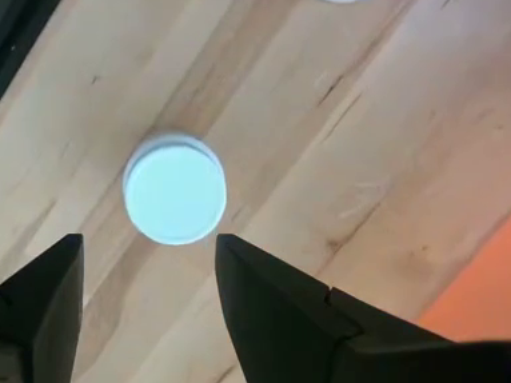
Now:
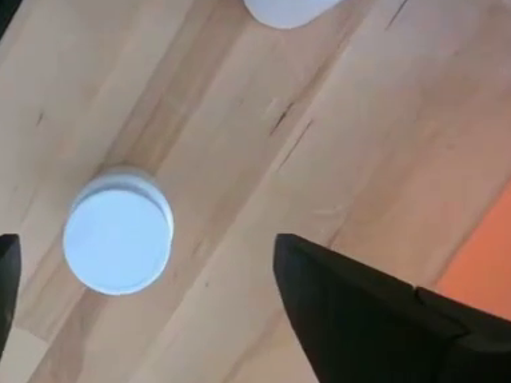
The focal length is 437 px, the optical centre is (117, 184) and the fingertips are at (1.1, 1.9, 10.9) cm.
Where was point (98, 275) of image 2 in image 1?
[157, 223]
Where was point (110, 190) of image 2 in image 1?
[170, 146]
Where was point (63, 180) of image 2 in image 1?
[113, 141]
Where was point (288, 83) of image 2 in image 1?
[340, 56]
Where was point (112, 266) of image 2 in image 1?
[171, 215]
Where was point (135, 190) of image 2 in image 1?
[194, 148]
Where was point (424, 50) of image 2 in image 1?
[481, 28]
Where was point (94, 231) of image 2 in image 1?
[156, 181]
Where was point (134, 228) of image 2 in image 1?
[193, 183]
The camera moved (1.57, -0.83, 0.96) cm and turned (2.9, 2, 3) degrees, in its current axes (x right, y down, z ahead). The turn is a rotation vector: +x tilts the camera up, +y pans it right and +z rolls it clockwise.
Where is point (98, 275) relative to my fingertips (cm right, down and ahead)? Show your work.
Same point in image 1: (157, 223)
Lens distortion: small
Without the rotation = (157, 223) rotated by (-2.9, -2, -3) degrees = (144, 244)
Disparity in x = 144 - 98 = 46 px
Pixels from centre = 144 - 117 = 27 px
Depth = (focal length * move right - pixels from centre * move ahead) / disparity = (437 * 1.57 - 27 * 0.96) / 46 = (686.09 - 25.92) / 46 = 660.17 / 46 = 14.4 cm
Right of the camera = (x - centre x) * depth / focal length = (98 - 117) * 14.4 / 437 = -0.6 cm
Down from the camera = (y - centre y) * depth / focal length = (275 - 184) * 14.4 / 437 = 3.0 cm
Offset = (right, down, depth) - fingertips = (-0.6, 3.0, 14.4) - (1.1, 1.9, 10.9) = (-1.7, 1.1, 3.5) cm
Between the fingers? no
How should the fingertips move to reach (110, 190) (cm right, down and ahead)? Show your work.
Same point in image 1: (170, 146)
Lens distortion: small
Without the rotation = (170, 146) rotated by (-2.9, -2, -3) degrees = (153, 166)
Disparity in x = 153 - 110 = 43 px
Pixels from centre = 153 - 117 = 36 px
Depth = (focal length * move right - pixels from centre * move ahead) / disparity = (437 * 1.57 - 36 * 0.96) / 43 = (686.09 - 34.56) / 43 = 651.53 / 43 = 15.2 cm
Right of the camera = (x - centre x) * depth / focal length = (110 - 117) * 15.2 / 437 = -0.2 cm
Down from the camera = (y - centre y) * depth / focal length = (190 - 184) * 15.2 / 437 = 0.2 cm
Offset = (right, down, depth) - fingertips = (-0.2, 0.2, 15.2) - (1.1, 1.9, 10.9) = (-1.3, -1.7, 4.3) cm
Between the fingers? no
